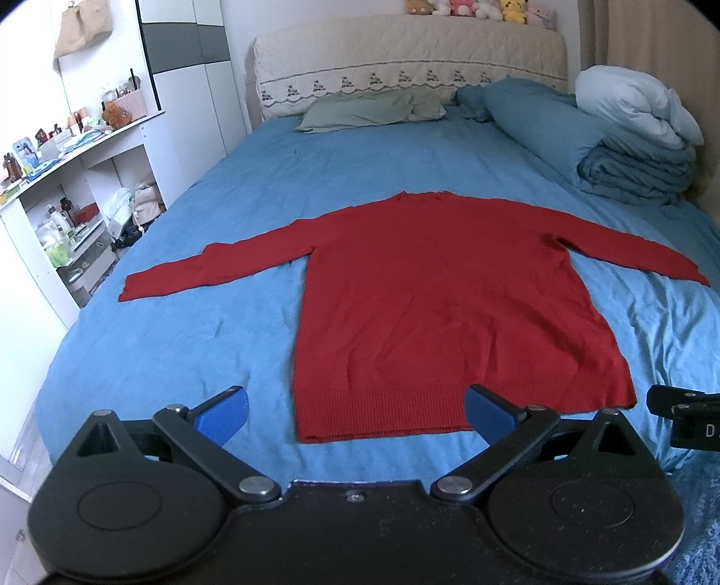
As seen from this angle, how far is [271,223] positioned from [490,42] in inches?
64.66

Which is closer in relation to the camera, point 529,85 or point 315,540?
point 315,540

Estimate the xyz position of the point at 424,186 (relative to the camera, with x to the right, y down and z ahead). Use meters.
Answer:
(0.165, -0.284, 0.754)

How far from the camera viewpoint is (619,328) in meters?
0.366

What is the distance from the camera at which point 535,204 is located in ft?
2.108

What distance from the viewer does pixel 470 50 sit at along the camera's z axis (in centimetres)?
131.5

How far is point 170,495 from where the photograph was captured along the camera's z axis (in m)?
0.050

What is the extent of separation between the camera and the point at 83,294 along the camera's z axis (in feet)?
3.084

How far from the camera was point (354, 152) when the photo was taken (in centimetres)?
100.9

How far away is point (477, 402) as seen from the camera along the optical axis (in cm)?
12.1

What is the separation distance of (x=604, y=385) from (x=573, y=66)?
1.911 meters

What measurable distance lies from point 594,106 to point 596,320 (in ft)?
2.448

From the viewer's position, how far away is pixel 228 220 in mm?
722

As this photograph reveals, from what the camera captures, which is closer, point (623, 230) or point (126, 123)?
point (623, 230)

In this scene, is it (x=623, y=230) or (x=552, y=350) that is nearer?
(x=552, y=350)

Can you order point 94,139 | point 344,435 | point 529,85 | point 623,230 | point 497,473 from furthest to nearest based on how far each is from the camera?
point 529,85, point 94,139, point 623,230, point 344,435, point 497,473

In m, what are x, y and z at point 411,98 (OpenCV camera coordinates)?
(0.253, -0.920, 1.271)

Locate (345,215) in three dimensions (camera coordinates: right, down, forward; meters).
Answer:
(-0.019, -0.180, 0.659)

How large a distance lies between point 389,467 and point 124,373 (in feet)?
1.280

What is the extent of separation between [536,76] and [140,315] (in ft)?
6.783

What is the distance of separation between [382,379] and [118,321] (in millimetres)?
472

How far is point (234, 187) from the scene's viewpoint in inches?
34.91

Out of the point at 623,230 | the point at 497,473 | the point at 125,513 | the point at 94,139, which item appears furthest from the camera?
the point at 94,139
